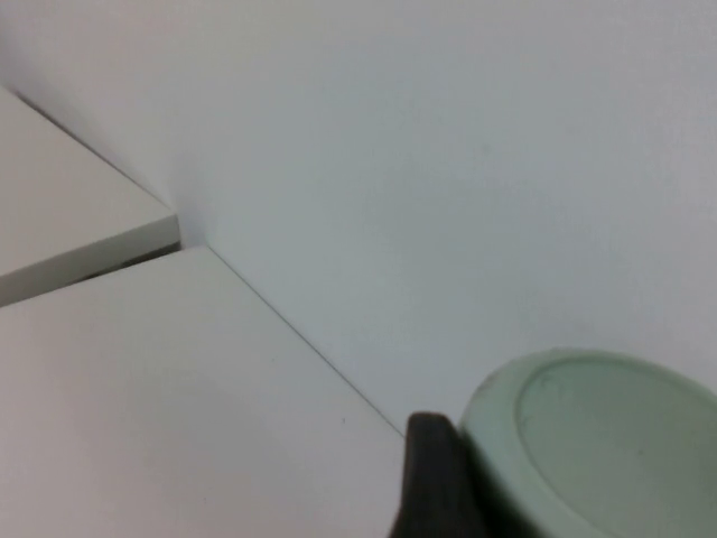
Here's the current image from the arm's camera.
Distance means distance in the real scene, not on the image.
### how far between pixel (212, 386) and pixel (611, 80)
351 millimeters

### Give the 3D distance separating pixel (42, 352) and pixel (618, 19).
435 millimeters

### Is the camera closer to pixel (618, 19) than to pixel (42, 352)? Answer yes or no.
Yes

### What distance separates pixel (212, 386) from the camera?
491 millimeters

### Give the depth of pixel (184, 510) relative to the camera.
409 millimeters

